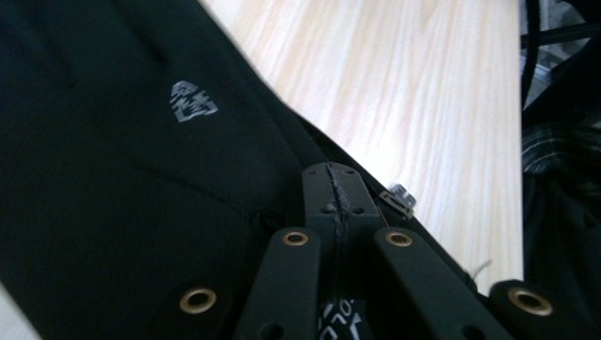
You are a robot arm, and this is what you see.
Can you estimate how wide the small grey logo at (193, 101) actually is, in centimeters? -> ~1.3 centimeters
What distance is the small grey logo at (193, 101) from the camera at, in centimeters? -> ~11.2 centimeters
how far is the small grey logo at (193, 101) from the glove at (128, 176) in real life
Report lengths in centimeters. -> ~3.6 centimeters
